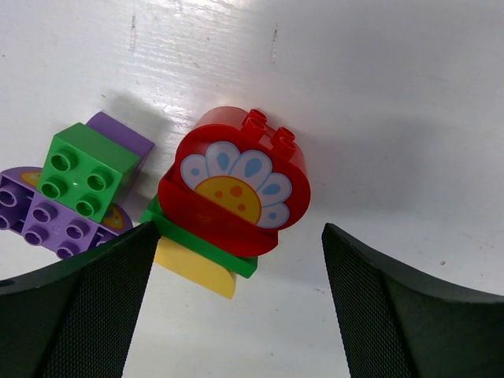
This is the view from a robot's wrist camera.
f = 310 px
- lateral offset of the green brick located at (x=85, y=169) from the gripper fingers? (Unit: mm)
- Left by 65 millimetres
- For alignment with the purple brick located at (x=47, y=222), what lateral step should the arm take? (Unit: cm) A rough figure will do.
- Left by 9 centimetres
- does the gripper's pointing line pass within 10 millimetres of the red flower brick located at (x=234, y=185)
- No
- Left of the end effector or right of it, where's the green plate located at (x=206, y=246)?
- Left
